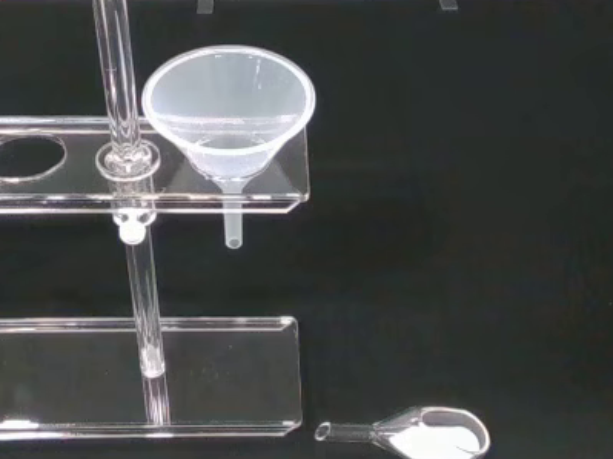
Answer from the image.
| deeper of pixel (x=175, y=42) and pixel (x=486, y=255) | pixel (x=175, y=42) |
| more remote of pixel (x=202, y=336) and pixel (x=513, y=0) | pixel (x=513, y=0) |
| pixel (x=2, y=321) depth estimate | 26.3 in |
| direct distance pixel (x=202, y=336)–pixel (x=2, y=321) | 5.7 in |
| straight-line distance pixel (x=175, y=42) to pixel (x=486, y=255) | 16.7 in |
